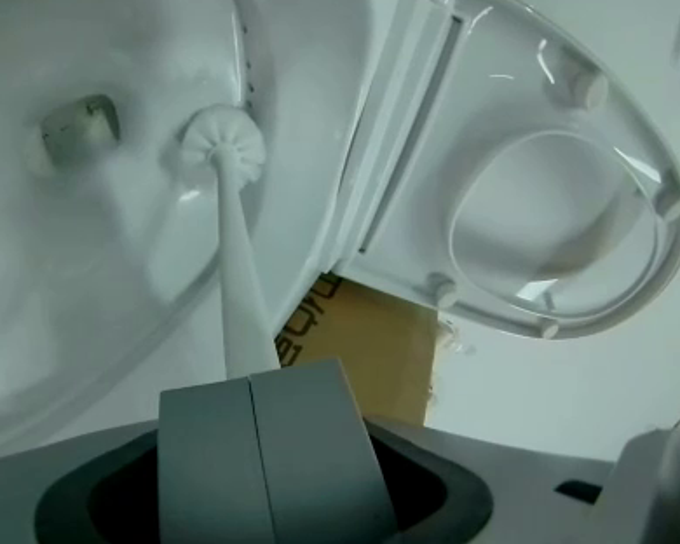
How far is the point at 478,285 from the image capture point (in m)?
0.41

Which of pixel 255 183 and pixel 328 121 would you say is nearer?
pixel 328 121

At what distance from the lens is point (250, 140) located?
0.710 feet

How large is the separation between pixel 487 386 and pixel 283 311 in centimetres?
78.1

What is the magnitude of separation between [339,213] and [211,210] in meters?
0.15

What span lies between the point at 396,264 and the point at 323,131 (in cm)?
23.8

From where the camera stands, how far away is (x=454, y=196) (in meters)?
0.31

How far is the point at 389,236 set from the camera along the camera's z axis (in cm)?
38.8

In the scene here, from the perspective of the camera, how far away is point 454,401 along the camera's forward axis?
2.625ft

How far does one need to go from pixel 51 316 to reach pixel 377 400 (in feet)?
1.28

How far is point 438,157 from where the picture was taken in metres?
0.30

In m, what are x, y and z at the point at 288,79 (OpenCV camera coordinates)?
(-0.037, -0.170, 0.202)

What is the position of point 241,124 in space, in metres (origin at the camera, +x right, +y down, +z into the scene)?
(-0.081, -0.134, 0.207)

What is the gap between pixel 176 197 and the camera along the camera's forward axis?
0.869 ft

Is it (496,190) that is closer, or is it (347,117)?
(347,117)

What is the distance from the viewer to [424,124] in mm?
279

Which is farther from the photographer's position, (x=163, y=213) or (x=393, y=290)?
(x=393, y=290)

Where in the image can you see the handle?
(238,307)
